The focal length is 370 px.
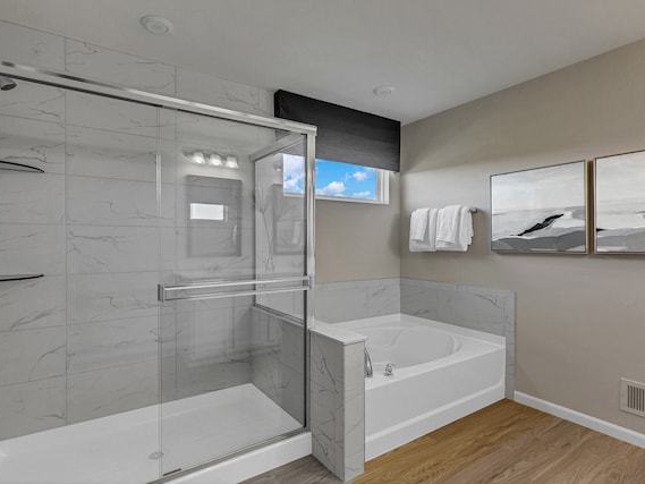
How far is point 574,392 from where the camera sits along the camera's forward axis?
8.01 feet

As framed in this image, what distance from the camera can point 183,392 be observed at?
70.4 inches

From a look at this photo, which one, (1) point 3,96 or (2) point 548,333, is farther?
(2) point 548,333

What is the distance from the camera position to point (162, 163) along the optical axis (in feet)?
5.91

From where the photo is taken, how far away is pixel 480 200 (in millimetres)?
2974

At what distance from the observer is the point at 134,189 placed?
2.25 meters

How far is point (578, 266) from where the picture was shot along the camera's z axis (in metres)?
2.41

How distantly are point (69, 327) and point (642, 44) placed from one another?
364 centimetres

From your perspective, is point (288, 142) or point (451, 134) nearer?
point (288, 142)

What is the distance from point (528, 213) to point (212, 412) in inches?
95.0

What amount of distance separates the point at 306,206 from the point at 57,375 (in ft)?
5.66

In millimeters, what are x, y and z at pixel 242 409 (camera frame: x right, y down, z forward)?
(-432, 895, 1940)

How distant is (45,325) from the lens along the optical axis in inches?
78.8

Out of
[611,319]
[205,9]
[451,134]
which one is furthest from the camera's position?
[451,134]

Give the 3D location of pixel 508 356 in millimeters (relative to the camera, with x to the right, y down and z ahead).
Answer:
(1379, 852, 2781)

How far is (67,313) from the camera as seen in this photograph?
81.1 inches

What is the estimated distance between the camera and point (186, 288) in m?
1.77

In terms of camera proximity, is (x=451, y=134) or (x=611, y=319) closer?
(x=611, y=319)

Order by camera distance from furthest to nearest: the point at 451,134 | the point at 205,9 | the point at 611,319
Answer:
1. the point at 451,134
2. the point at 611,319
3. the point at 205,9

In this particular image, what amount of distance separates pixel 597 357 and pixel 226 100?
2.98 m

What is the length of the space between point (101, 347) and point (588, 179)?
318cm

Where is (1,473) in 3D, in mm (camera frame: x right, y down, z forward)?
(-1583, 1140, 1750)

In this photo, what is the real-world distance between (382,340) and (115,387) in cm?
209
